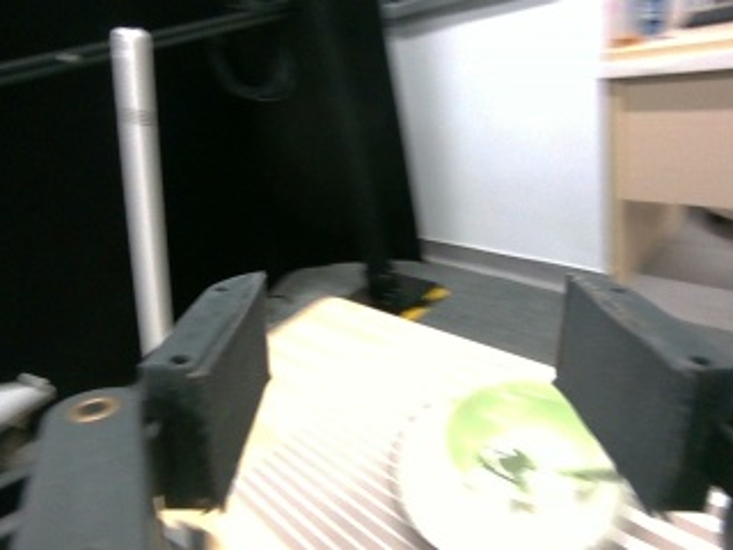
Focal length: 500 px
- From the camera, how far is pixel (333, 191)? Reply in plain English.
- Pixel (333, 191) lies at roughly 1.78 m from the camera.
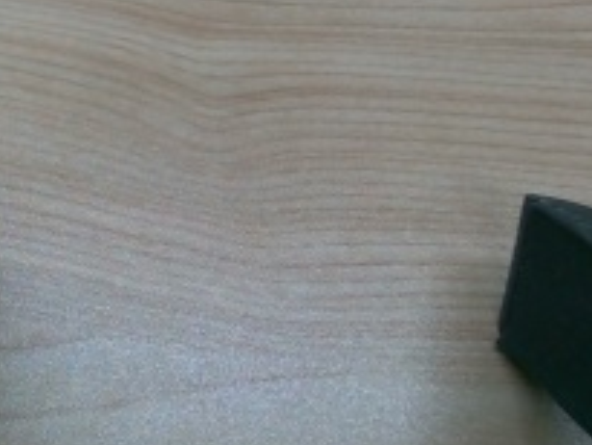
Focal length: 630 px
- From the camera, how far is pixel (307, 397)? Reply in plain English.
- Pixel (307, 397) lies at roughly 0.10 m from the camera.
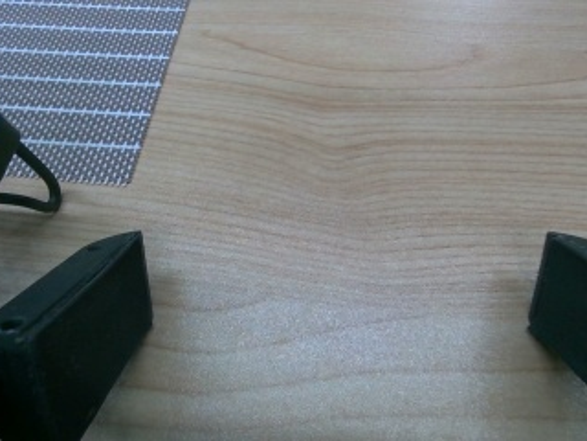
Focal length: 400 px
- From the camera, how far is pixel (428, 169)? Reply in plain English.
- Pixel (428, 169) lies at roughly 0.12 m from the camera.
